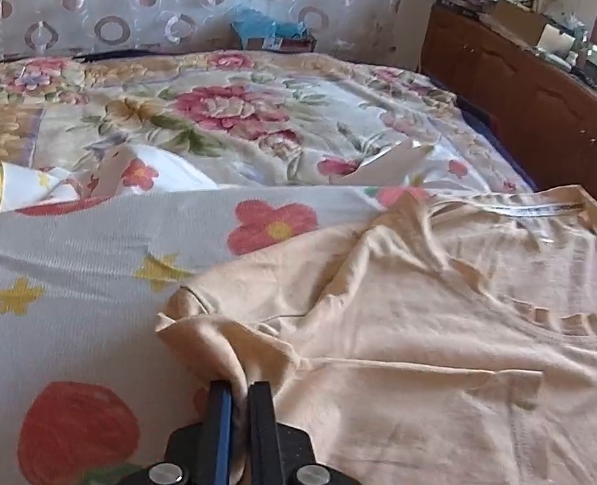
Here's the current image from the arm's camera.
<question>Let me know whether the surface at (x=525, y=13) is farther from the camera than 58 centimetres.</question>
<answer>Yes.</answer>
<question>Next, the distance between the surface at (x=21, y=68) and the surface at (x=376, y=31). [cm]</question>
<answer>My estimate is 161.5 centimetres.</answer>
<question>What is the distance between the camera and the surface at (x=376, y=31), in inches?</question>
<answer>It's 73.7 inches away.</answer>
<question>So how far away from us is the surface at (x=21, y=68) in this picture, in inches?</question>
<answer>Approximately 34.4 inches.</answer>
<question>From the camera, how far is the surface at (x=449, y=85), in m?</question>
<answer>I'd estimate 1.902 metres.</answer>
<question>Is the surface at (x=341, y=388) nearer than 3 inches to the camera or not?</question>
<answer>No.</answer>
